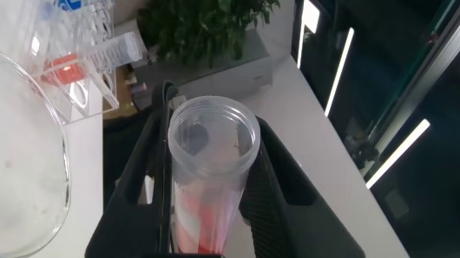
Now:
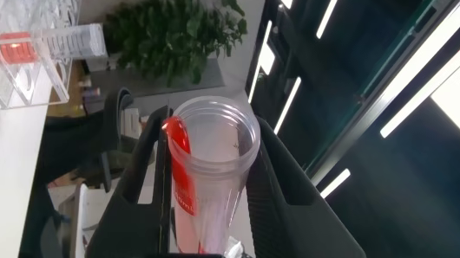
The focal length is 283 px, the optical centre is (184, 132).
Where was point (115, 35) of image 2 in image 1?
[150, 28]
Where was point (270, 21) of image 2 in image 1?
out of view
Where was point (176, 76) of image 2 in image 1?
[217, 56]
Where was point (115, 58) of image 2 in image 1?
[154, 50]
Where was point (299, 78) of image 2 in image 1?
[351, 29]
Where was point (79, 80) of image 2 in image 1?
[125, 79]
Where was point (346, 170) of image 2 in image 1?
[425, 121]
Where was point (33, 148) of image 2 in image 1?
[98, 153]
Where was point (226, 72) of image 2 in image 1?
[269, 40]
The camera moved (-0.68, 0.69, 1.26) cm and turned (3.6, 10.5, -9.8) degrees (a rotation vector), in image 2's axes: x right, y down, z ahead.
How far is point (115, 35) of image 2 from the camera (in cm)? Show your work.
In image 1: (150, 28)
Lens distortion: small
With the camera's turn undone = (150, 28) rotated by (-3.6, -10.5, 9.8) degrees = (114, 36)
Disparity in x = 114 - 115 = -1 px, too small to triangulate
Depth: about 281.6 cm
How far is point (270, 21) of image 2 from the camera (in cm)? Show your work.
In image 1: out of view, so can't triangulate
Depth: about 336.9 cm
